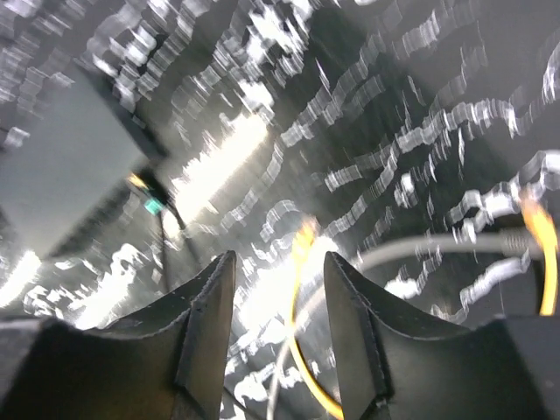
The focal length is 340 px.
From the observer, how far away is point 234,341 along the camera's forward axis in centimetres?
31.0

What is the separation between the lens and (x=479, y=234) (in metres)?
0.250

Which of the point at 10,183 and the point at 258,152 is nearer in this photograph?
the point at 258,152

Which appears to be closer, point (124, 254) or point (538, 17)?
point (538, 17)

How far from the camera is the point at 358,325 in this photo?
8.2 centimetres

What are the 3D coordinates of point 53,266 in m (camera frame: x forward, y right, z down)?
(0.352, -0.238, 0.055)

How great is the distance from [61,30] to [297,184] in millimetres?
264

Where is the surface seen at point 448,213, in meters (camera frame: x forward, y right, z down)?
(0.253, 0.122, 0.000)

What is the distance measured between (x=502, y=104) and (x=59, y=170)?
361 mm

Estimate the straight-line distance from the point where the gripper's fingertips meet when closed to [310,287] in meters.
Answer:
0.145

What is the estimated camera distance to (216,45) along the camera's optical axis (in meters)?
0.280

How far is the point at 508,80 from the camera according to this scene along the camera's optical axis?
0.765 ft

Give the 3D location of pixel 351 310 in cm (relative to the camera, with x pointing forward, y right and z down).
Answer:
(9.0, 1.8, 2.5)

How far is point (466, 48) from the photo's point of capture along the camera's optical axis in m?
0.237

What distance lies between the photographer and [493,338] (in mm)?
36

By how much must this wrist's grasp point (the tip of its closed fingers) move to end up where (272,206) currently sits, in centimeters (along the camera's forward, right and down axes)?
(13.7, -0.7, -2.5)

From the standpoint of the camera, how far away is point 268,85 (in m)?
0.274

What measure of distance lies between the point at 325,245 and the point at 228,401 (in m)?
0.178

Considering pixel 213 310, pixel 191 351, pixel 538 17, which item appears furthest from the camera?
pixel 538 17

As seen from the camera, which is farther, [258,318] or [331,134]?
[258,318]

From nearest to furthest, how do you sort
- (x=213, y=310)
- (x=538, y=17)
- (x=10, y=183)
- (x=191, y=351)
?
1. (x=191, y=351)
2. (x=213, y=310)
3. (x=538, y=17)
4. (x=10, y=183)

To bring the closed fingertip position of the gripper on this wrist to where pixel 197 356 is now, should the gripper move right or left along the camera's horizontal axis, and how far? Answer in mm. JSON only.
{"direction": "left", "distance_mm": 19}

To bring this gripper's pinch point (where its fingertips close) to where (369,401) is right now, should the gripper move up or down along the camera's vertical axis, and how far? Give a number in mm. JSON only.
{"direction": "down", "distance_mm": 21}

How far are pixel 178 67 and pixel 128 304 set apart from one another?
0.747ft

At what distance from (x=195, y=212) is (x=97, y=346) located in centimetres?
26.7

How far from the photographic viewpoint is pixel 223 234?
0.984ft

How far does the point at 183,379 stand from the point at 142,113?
28.6 cm
